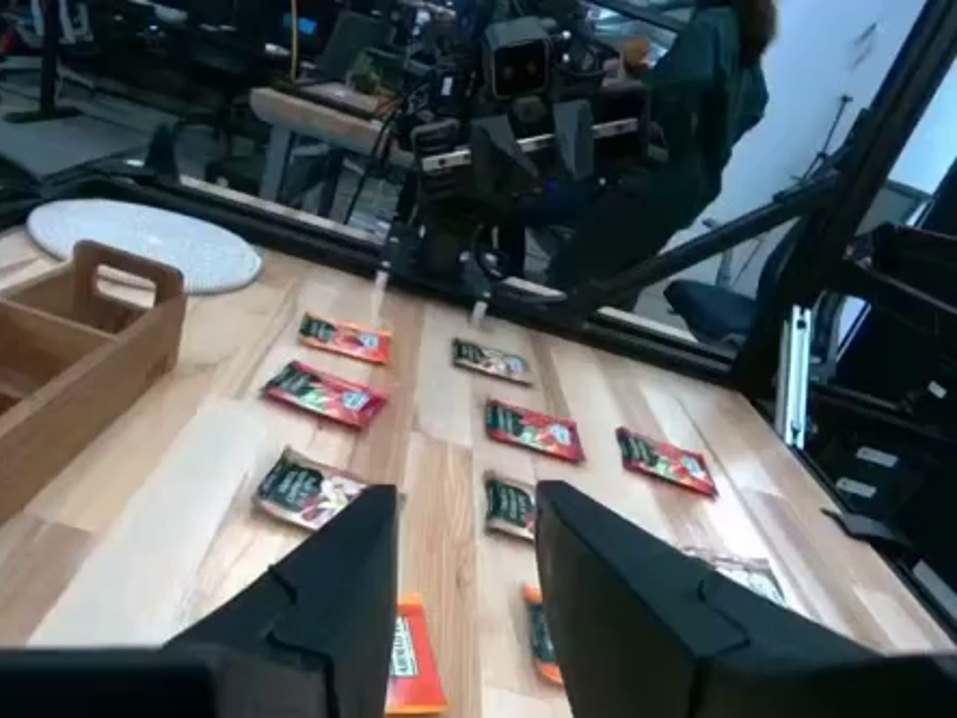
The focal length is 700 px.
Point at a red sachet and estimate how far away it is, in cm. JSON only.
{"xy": [301, 386], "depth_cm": 48.4}
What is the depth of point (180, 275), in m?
0.434
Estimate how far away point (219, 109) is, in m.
3.687
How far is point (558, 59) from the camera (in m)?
0.536
